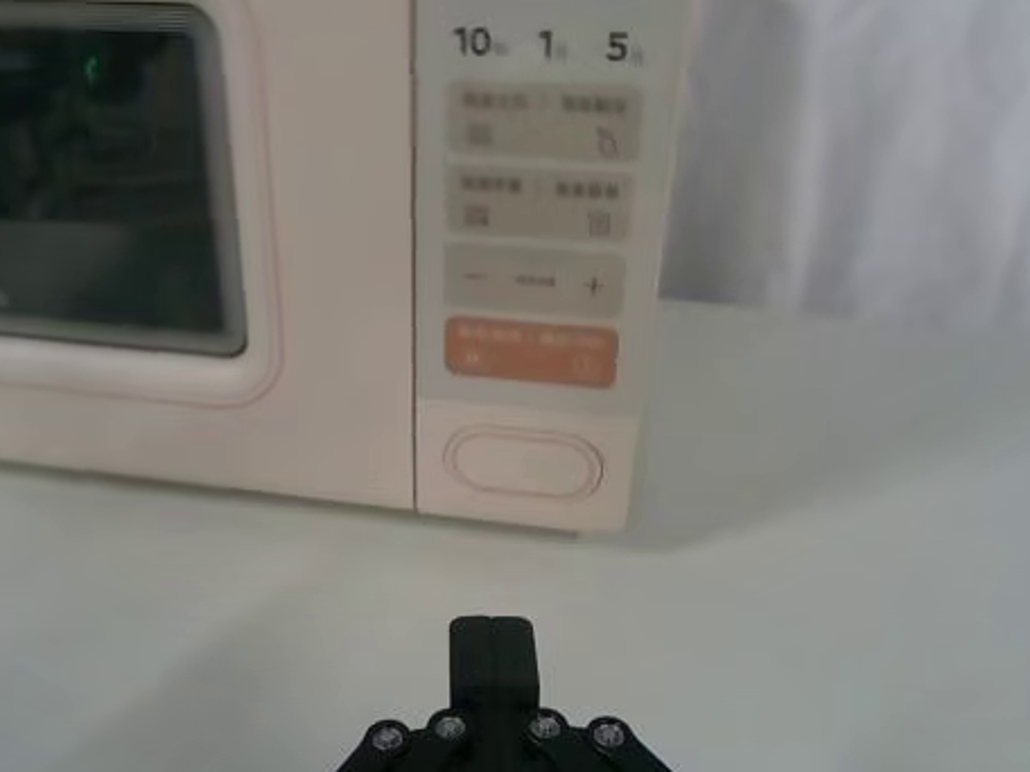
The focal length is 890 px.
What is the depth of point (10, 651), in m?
0.30
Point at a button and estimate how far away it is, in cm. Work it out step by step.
Position in the image: (565, 355)
Edges: (446, 344), (615, 359)
Size in the image = √((615 - 446)² + (359 - 344)²) = 170 px
Real size ≈ 5.7 cm
Distance = focal length · real size / size in the image = 890 · 5.7 / 170 = 29.8 cm
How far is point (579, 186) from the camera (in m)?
0.28
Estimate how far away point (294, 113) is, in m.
0.28
